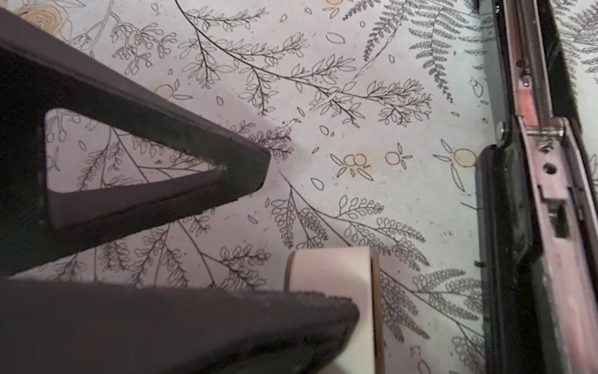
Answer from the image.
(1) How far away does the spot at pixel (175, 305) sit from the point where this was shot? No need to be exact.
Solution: 71 millimetres
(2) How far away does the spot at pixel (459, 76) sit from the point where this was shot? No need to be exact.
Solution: 182 millimetres
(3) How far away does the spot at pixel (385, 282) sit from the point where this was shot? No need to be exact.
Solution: 148 millimetres
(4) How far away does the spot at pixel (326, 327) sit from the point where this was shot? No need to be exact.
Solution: 94 millimetres
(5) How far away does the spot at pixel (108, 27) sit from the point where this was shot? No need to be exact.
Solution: 235 millimetres
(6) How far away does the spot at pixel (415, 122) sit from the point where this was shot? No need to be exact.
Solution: 176 millimetres
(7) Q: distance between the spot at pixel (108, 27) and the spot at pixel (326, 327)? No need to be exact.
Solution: 204 millimetres
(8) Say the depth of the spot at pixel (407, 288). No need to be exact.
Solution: 145 millimetres
